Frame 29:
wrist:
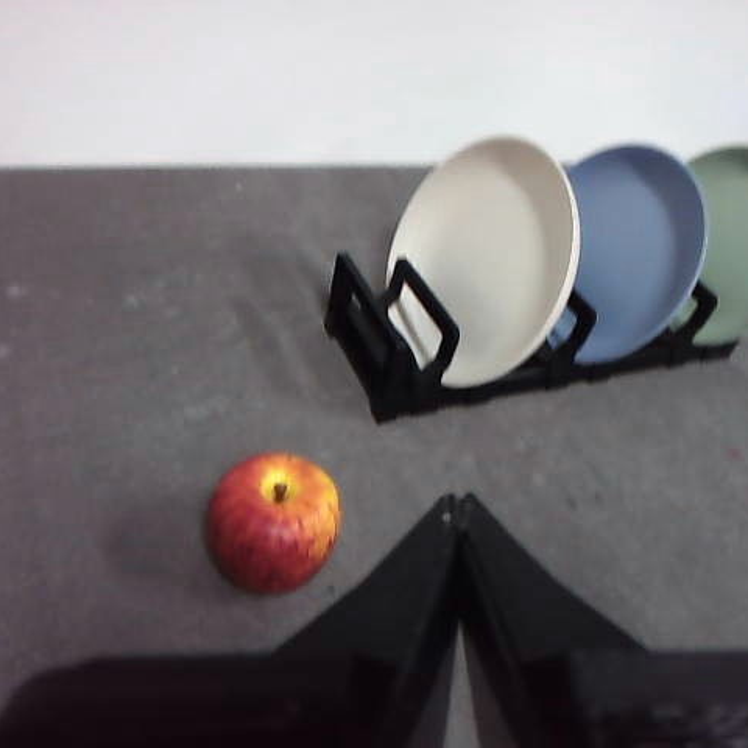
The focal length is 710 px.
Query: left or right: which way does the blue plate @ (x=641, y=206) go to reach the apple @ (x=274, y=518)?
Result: Left.
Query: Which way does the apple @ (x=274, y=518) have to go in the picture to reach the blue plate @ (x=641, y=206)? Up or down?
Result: Up.
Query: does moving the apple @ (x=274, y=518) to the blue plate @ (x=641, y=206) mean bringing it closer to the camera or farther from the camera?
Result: Farther.
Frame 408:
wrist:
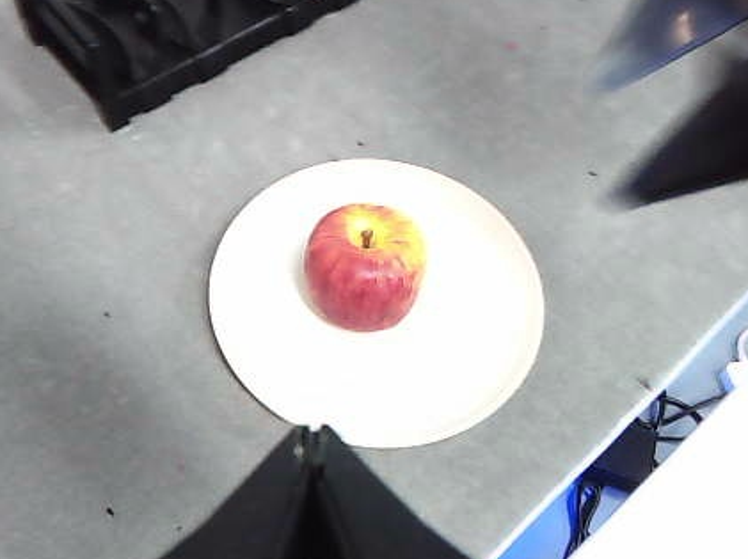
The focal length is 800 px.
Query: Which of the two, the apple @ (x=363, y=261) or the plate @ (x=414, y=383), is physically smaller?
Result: The apple.
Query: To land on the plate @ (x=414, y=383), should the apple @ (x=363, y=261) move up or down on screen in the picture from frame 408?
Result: Down.
